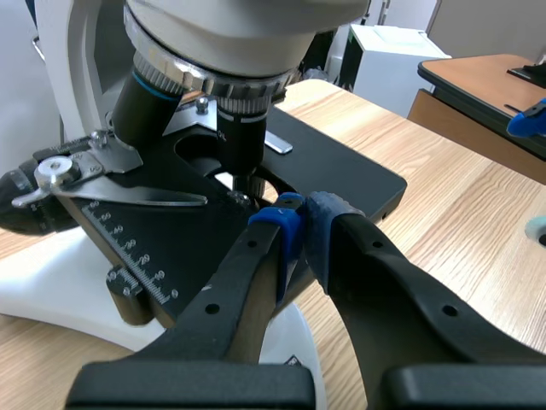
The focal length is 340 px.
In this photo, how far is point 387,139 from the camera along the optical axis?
0.583 m

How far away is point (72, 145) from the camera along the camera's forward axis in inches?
6.79

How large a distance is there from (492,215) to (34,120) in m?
1.392

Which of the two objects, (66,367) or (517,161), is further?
(517,161)

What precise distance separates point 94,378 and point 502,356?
2.54 inches

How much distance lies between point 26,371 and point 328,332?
24.8 cm

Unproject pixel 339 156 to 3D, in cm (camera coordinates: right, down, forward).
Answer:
(3.7, -3.1, 19.2)

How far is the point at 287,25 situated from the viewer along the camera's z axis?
3.47 inches

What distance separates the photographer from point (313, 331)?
307 millimetres

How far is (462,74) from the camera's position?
2.896ft

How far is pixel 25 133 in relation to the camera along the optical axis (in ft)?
3.837

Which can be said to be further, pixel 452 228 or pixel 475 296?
pixel 452 228

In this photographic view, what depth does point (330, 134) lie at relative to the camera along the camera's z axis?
0.574 m

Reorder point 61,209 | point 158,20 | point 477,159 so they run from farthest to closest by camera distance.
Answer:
1. point 477,159
2. point 61,209
3. point 158,20

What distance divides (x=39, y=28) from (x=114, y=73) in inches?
1.50

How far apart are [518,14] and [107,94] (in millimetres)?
2205

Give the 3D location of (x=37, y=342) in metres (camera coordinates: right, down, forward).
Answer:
(-0.198, 0.109, 0.276)

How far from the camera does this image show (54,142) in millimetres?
1250

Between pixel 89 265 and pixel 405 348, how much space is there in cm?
26.2

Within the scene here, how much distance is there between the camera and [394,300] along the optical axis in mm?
78

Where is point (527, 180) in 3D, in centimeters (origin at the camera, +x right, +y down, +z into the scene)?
(40.4, -4.9, 53.3)

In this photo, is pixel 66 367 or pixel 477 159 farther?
pixel 477 159

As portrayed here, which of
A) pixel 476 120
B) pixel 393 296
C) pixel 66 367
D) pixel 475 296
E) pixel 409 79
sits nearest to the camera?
pixel 393 296
